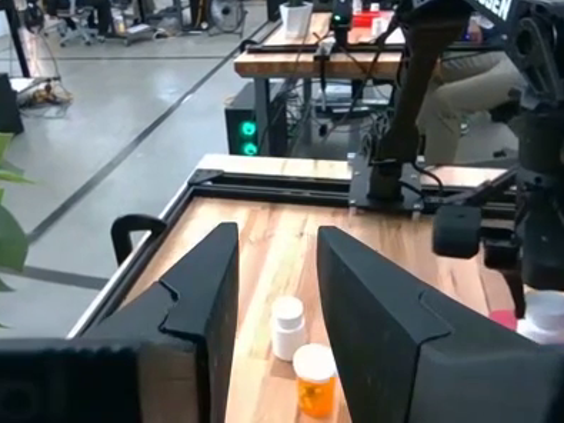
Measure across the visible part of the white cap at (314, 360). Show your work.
True size ≈ 3.8 cm
Endpoints: (314, 345), (314, 382)
Apparent size = 382 - 345 = 37 px
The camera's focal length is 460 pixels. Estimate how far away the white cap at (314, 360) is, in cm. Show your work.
Distance from the camera = focal length * true size / apparent size = 460 * 3.8 / 37 = 47.2 cm
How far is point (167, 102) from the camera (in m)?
4.190
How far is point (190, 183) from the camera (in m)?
0.937
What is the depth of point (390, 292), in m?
0.072
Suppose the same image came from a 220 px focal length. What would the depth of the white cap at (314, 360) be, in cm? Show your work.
Distance from the camera = focal length * true size / apparent size = 220 * 3.8 / 37 = 22.6 cm
